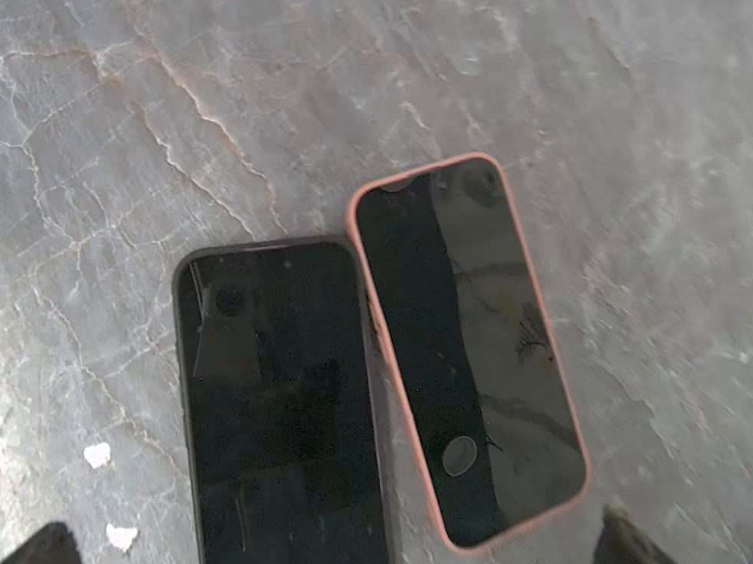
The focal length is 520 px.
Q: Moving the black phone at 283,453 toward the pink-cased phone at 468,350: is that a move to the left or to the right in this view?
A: right
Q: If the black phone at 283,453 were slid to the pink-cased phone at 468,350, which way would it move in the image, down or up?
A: up
